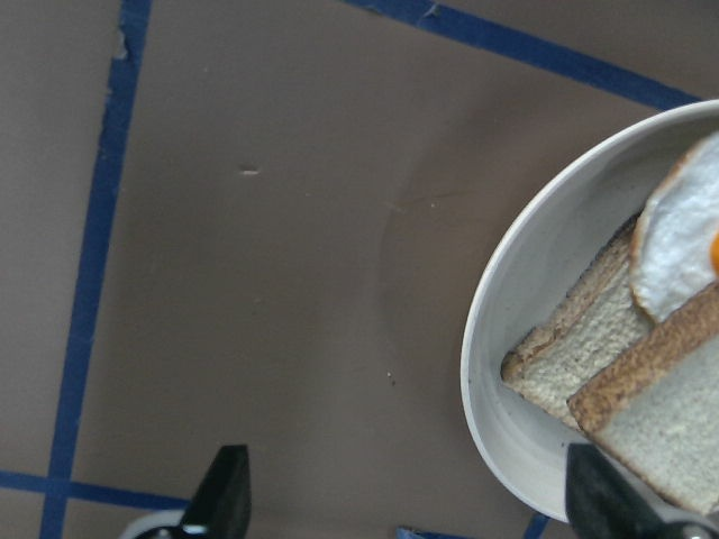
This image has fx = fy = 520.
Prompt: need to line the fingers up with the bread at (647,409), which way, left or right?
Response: Hmm, right.

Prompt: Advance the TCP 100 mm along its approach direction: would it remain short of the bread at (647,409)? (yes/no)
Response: No

